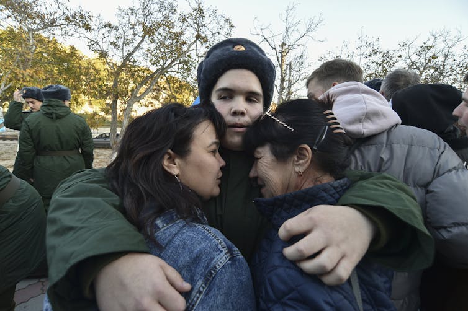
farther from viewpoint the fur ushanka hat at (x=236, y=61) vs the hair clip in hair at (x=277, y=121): fur ushanka hat
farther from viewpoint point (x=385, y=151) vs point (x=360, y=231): point (x=385, y=151)
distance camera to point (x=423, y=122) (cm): 97.1
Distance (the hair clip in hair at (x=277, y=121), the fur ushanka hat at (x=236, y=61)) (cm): 27.3
